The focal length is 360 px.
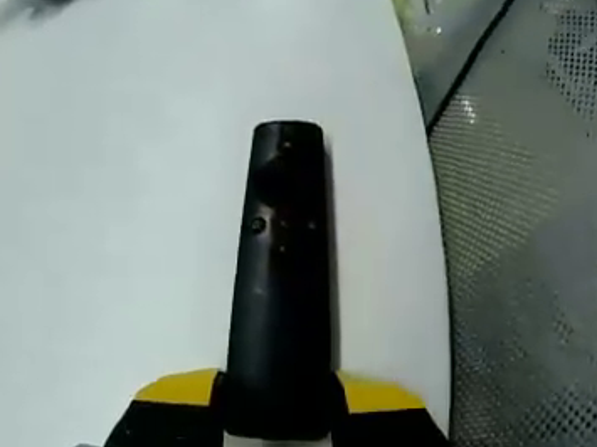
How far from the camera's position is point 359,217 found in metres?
0.17

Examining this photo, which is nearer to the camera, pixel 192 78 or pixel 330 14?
pixel 192 78

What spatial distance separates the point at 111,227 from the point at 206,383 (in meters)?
0.11

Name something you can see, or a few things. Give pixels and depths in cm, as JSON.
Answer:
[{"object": "slim black remote control", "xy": [276, 268], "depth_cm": 12.9}, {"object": "white table", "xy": [64, 200], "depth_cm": 17.1}]

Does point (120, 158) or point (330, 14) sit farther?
point (330, 14)

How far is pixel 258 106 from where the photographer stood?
0.699 ft

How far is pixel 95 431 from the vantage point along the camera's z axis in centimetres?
11.0

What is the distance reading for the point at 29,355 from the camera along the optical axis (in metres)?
0.12

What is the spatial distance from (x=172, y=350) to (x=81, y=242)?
0.08 m

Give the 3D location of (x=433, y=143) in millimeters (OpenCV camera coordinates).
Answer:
(84, -48, 205)

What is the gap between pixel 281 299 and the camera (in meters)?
0.12

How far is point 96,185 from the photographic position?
0.18 metres

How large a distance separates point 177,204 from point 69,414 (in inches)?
4.55

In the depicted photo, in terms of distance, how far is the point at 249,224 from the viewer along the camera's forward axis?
14.4cm

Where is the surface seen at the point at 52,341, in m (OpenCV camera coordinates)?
(-0.111, 0.057, 0.129)

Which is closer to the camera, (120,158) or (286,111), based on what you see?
(120,158)

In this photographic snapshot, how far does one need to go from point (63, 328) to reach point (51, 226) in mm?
62

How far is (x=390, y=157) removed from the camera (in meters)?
0.19
